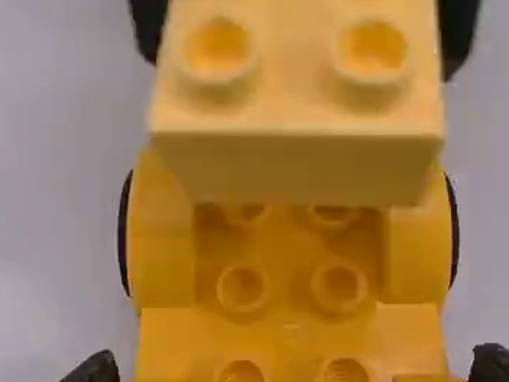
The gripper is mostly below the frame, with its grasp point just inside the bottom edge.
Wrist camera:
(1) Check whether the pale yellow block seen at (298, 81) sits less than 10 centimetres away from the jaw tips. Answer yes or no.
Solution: Yes.
